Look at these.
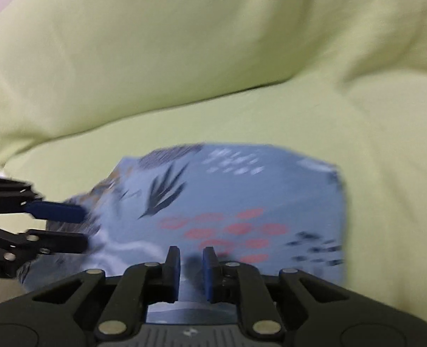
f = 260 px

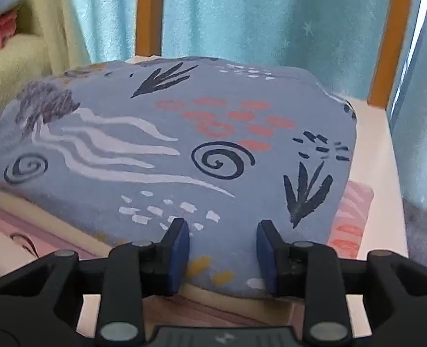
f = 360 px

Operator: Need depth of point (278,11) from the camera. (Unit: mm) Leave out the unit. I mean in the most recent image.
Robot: 682
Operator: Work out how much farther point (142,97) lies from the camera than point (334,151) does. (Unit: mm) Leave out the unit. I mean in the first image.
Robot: 199
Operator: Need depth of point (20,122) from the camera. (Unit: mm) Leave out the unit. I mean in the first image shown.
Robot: 577
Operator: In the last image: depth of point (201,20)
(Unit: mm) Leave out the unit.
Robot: 734
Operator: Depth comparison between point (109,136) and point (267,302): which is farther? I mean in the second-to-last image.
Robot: point (109,136)
